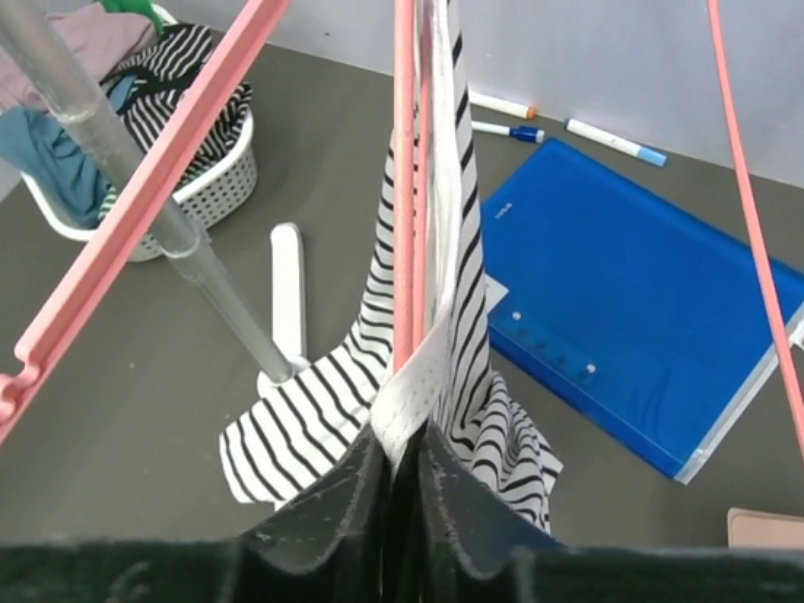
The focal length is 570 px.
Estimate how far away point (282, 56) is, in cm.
77.2
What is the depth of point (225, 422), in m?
0.561
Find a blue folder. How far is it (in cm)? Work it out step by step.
Position in the image: (635, 307)
Edges: (487, 198), (753, 396)
Span in the image = sqrt((753 - 487)^2 + (396 - 198)^2) = 332 px
Physical span: about 32.7 cm
Depth = focal length * physical span / span in the image = 570 * 32.7 / 332 = 56.1 cm
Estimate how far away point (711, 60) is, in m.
0.532
